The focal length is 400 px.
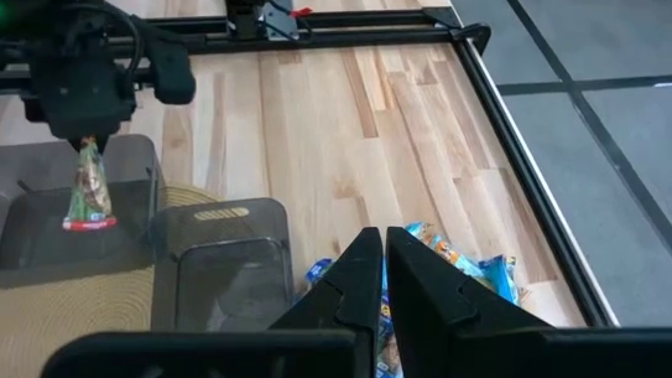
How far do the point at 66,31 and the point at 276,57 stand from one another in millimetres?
405

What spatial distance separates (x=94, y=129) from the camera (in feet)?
1.03

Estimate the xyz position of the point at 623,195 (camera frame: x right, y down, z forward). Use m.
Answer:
(1.200, 0.026, 1.622)

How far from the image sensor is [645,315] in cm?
135.3

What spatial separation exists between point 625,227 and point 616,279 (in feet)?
0.81

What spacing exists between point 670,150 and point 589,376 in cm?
231.7

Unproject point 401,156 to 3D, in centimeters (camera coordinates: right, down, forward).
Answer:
(9.5, -4.7, 57.9)

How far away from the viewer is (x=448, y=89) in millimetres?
659

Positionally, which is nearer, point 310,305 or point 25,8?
point 310,305

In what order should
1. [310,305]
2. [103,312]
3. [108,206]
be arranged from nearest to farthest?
[310,305], [108,206], [103,312]

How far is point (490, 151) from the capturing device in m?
0.59

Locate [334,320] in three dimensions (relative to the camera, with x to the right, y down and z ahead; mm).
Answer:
(0, 20, 61)

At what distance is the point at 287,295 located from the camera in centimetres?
45.9

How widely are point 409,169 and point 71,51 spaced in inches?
16.06

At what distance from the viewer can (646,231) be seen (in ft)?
5.04

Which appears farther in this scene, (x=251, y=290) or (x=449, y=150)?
(x=449, y=150)

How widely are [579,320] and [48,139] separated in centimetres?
71.9

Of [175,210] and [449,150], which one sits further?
[449,150]

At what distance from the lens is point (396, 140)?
59.5cm

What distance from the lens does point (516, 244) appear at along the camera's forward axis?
516mm

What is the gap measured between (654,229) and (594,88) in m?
0.79

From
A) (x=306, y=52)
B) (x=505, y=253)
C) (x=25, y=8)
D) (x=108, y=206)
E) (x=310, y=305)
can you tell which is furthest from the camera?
(x=306, y=52)

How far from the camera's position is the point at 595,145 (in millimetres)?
1753
